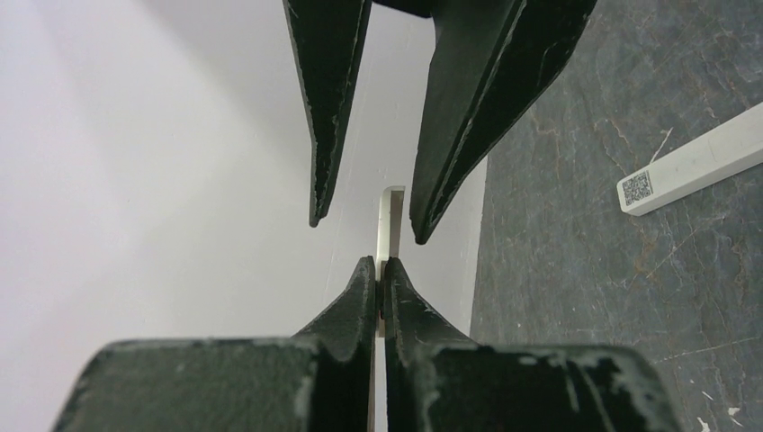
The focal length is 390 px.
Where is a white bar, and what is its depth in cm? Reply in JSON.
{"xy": [697, 164], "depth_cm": 31.3}
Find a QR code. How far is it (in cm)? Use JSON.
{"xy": [637, 188], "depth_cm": 36.1}
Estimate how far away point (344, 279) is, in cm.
61.1
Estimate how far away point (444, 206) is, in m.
0.124
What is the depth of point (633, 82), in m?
0.420
